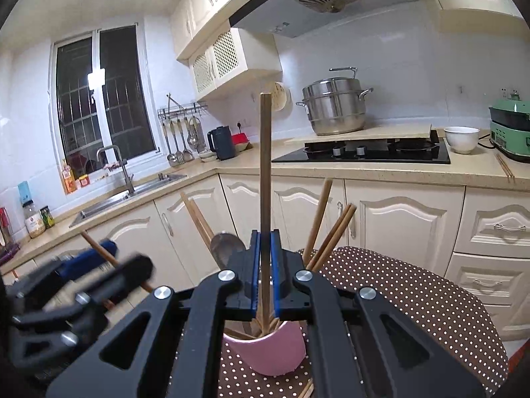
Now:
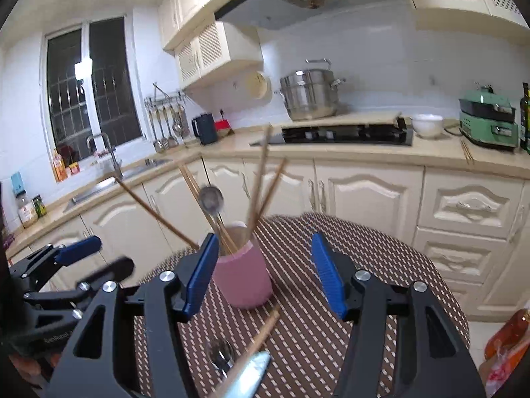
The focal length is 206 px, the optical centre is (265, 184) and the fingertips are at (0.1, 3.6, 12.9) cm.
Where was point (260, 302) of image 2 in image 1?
[290, 370]
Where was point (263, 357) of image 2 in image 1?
out of view
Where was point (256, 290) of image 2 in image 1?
[286, 360]
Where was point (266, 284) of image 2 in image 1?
[299, 351]
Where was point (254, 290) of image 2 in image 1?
[285, 360]
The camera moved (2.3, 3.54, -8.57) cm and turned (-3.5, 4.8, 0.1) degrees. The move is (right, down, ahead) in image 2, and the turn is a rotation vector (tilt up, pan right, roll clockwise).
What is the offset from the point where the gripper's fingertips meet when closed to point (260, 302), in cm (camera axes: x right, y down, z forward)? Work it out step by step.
Match in image 1: (290, 370)
Lens distortion: too large to triangulate
Depth by eye: about 27.2 cm
Right of the camera: about -0.8 cm
Down from the camera: about 17.7 cm
From the fingertips = (right, down, depth) - fingertips = (-0.8, 17.7, 27.2) - (0.1, 3.6, 12.9) = (-0.9, 14.1, 14.3) cm
Between the fingers? no
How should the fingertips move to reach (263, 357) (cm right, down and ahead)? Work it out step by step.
Match in image 1: out of view, so can't triangulate
Depth by eye: about 18.2 cm
Right of the camera: about -0.2 cm
Down from the camera: about 20.8 cm
From the fingertips = (right, down, depth) - fingertips = (-0.2, 20.8, 18.2) - (0.1, 3.6, 12.9) = (-0.3, 17.2, 5.3) cm
Between the fingers? no
